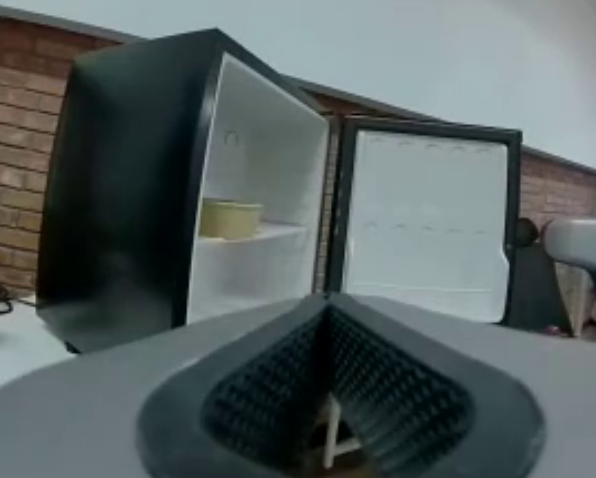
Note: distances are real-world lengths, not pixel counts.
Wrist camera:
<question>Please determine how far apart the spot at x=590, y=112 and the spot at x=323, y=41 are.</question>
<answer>2500 millimeters</answer>
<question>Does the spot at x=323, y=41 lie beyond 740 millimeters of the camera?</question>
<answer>yes</answer>
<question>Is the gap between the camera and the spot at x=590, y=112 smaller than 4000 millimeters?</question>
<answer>yes</answer>
